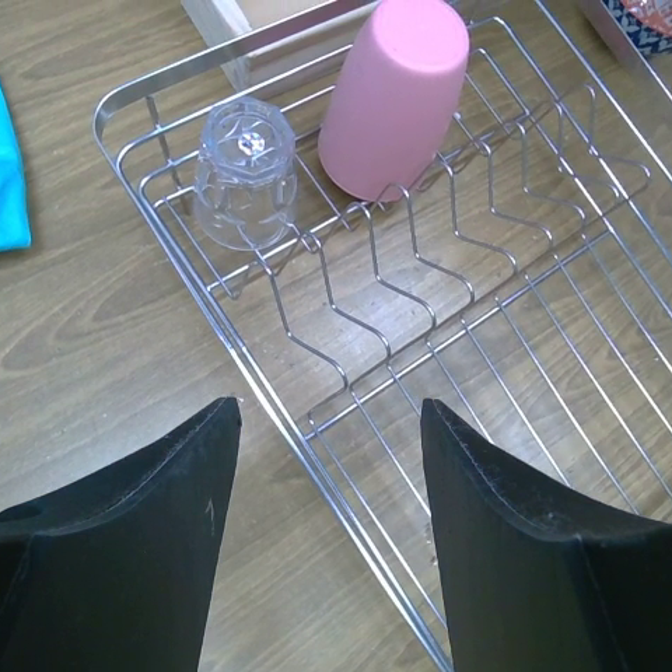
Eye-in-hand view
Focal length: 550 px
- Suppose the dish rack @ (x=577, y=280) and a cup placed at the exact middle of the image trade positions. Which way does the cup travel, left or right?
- right
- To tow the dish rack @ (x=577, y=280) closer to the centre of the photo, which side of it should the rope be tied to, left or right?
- left
